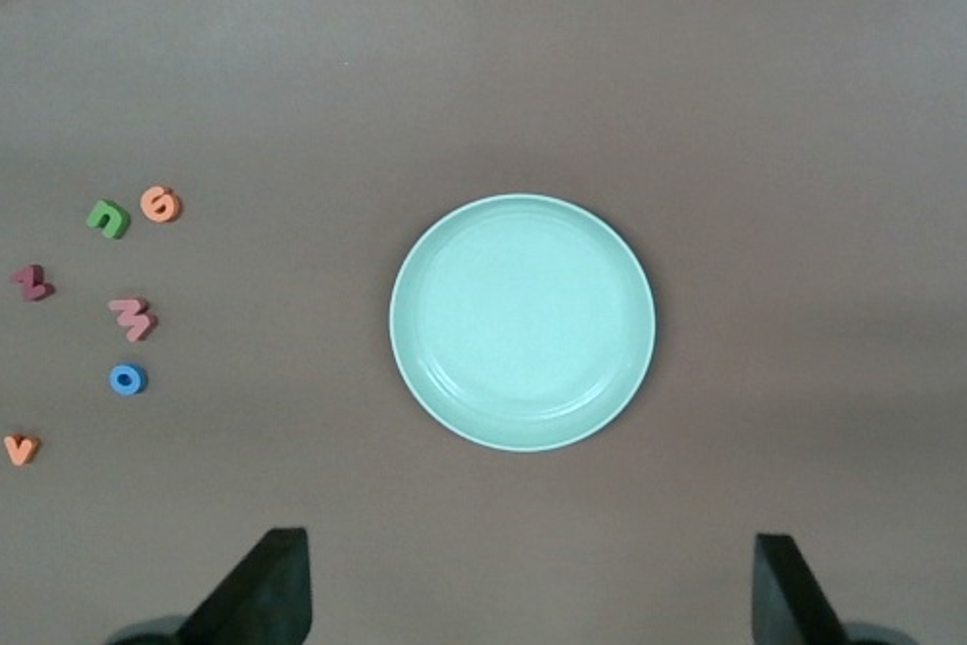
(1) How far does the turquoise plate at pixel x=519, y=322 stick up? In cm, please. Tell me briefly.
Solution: I'd say 2.0 centimeters.
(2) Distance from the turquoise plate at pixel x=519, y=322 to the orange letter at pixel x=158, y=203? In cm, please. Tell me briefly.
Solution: About 29.2 centimeters.
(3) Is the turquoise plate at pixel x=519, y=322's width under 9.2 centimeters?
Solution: no
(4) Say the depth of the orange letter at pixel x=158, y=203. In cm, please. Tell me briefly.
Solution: Around 57.5 centimeters.
